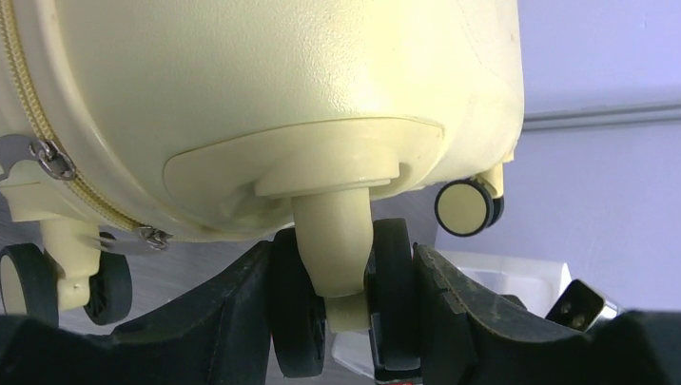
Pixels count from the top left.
Query: Pick the nearer of the surface at (535, 294) and the surface at (159, 139).
Result: The surface at (159, 139)
Query: Find the difference in distance from the camera, the surface at (318, 306) versus the surface at (9, 27).
Result: Roughly 3.2 centimeters
Query: Is the distance from the camera to the surface at (287, 9) smaller than the distance from the camera to the surface at (416, 144)?
Result: Yes
Query: Quick one: depth of the surface at (553, 113)?
Result: Roughly 78.4 centimeters
Query: Please determine how far apart the surface at (9, 27) and the surface at (159, 139) are.
Result: Roughly 4.2 centimeters
